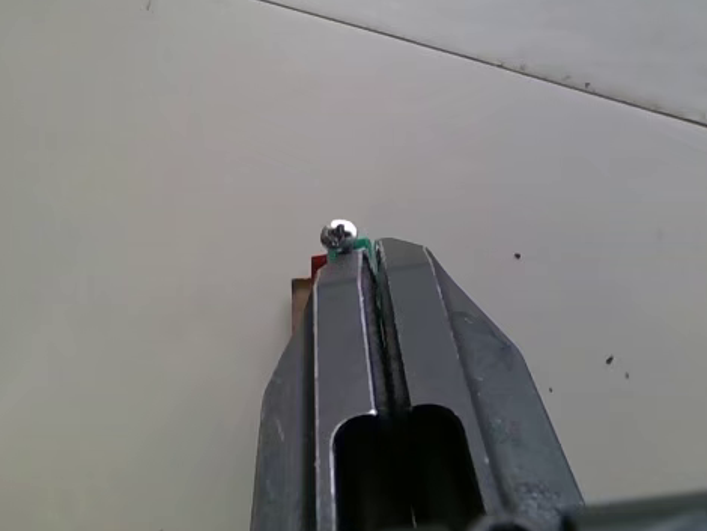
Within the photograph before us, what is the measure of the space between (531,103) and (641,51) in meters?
0.029

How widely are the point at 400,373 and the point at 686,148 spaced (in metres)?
0.091

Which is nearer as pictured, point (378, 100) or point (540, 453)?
point (540, 453)

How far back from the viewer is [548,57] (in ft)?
0.447

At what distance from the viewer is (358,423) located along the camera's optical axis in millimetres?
61

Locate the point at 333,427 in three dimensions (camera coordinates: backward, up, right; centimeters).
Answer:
(-6.0, -1.7, -0.2)

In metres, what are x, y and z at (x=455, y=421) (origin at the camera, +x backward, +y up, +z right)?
(-0.061, -0.016, 0.010)

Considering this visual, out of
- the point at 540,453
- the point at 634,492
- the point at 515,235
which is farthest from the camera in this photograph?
the point at 515,235

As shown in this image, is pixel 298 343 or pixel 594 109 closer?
pixel 298 343

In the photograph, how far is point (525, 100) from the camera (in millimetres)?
131

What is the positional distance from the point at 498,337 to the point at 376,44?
9.8 centimetres

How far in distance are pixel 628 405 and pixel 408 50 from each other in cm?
9.2

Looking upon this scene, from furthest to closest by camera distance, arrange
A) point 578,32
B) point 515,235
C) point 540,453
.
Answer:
point 578,32, point 515,235, point 540,453

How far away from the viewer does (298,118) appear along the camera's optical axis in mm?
134

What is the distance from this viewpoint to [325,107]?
0.135 meters

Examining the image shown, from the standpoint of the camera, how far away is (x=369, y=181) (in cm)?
12.4

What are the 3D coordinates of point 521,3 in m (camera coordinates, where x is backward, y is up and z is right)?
(-0.145, 0.065, 0.042)

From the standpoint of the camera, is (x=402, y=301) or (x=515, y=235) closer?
(x=402, y=301)

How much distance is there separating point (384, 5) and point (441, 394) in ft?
0.390

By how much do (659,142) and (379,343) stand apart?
86 mm

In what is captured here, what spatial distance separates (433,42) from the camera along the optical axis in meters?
0.142

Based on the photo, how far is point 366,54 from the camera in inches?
5.59

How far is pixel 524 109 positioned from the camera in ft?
0.427
